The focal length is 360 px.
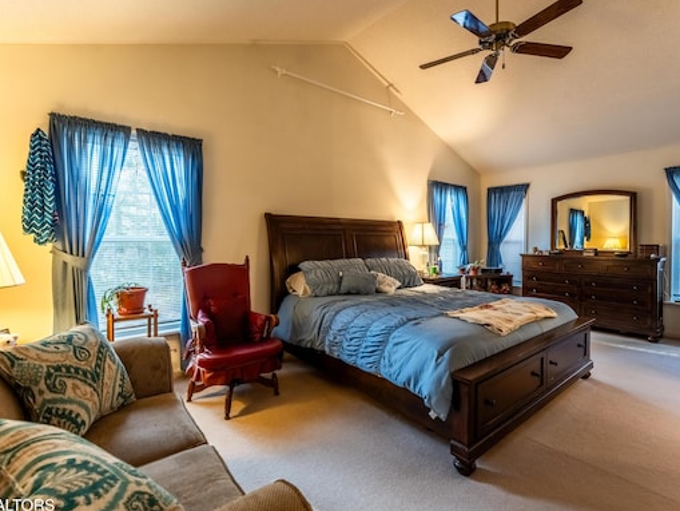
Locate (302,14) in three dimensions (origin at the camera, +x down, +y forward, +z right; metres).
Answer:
(-2.25, 3.32, -0.34)

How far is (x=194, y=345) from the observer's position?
3105 mm

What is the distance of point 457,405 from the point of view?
2109mm

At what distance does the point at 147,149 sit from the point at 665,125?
575 centimetres

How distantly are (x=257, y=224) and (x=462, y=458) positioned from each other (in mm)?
2960

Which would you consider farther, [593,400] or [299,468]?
[593,400]

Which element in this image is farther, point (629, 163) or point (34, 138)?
point (629, 163)

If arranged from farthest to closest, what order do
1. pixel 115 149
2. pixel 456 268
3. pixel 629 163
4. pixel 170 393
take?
pixel 456 268 → pixel 629 163 → pixel 115 149 → pixel 170 393

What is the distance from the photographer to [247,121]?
389cm

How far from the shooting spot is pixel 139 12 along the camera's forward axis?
104 inches

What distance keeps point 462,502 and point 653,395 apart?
225 centimetres

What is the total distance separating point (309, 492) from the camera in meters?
1.97

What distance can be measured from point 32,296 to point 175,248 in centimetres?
106

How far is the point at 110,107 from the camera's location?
3.18 metres

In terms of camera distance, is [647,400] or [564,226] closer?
[647,400]

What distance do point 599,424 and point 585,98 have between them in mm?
3619

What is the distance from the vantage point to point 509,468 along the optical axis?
2.08 m

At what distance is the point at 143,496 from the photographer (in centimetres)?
78

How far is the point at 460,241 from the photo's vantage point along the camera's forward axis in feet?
20.2

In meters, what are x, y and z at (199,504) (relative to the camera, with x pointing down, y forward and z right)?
(0.76, 1.16, -0.42)

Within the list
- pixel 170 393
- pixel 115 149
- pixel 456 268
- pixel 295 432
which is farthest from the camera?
pixel 456 268

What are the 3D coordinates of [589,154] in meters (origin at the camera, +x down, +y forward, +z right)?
(-1.50, 5.05, 3.71)

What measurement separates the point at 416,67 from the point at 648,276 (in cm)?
393
